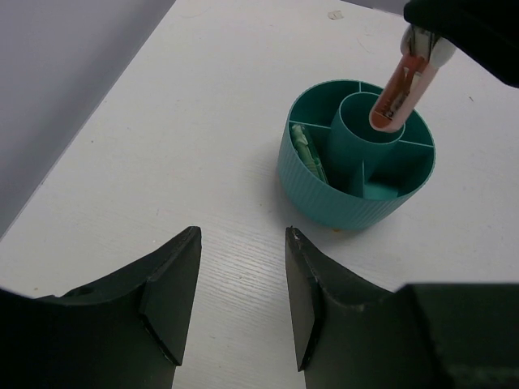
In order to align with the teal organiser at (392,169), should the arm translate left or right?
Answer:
right
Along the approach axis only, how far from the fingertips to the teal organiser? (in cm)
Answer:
16.0
